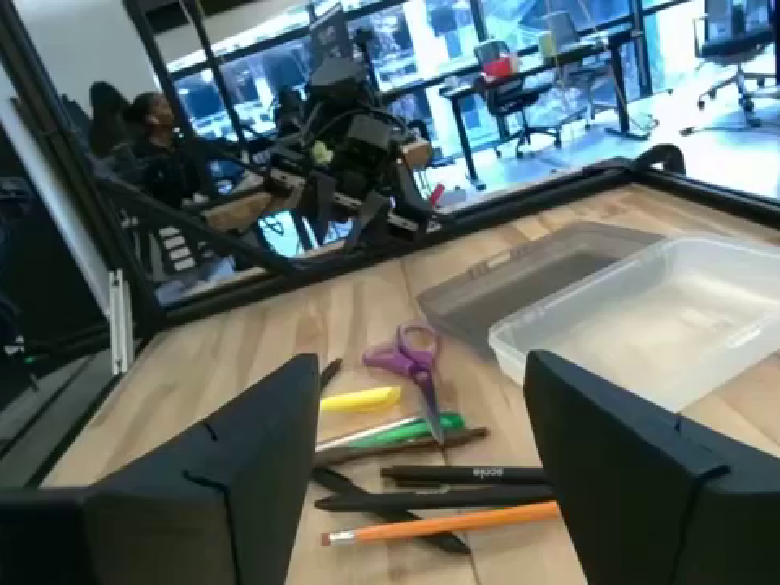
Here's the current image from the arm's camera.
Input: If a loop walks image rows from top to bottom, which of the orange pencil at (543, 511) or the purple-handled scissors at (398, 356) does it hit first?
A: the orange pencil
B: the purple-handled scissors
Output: B: the purple-handled scissors
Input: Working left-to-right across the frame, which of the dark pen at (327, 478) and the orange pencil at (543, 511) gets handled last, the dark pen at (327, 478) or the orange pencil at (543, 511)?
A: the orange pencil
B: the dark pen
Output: A: the orange pencil
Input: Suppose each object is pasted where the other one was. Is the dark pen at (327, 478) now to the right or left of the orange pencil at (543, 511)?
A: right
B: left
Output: A: right
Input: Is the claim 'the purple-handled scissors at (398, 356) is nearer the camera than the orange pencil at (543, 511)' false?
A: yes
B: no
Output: A: yes
